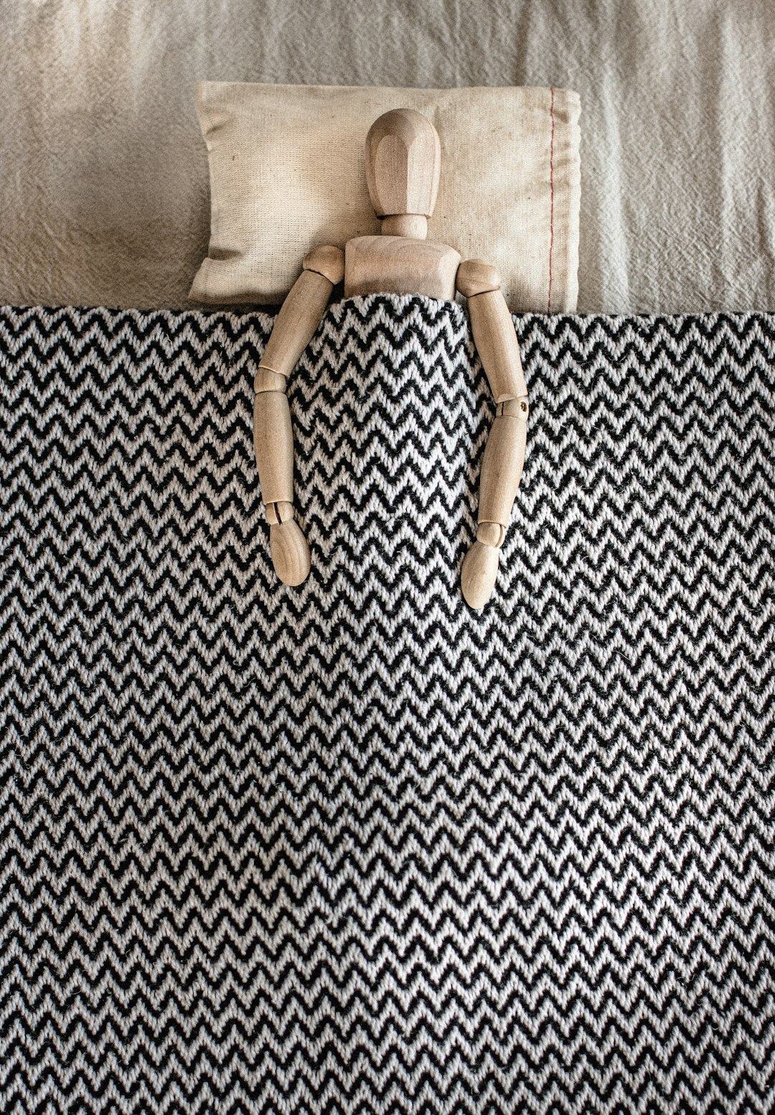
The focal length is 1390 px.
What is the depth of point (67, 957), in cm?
52.3
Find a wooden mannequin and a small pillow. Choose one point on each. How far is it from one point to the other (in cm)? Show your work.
Wooden mannequin: at (397, 275), depth: about 51.7 cm
Small pillow: at (328, 192), depth: about 55.0 cm
Difference across the image: about 4.8 cm
Depth difference = 55.0 - 51.7 = 3.3 cm
Total distance = sqrt(difference across the image^2 + depth difference^2) = sqrt(4.8^2 + 3.3^2) = 5.8 cm
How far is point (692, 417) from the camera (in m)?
0.55
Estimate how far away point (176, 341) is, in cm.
54.8
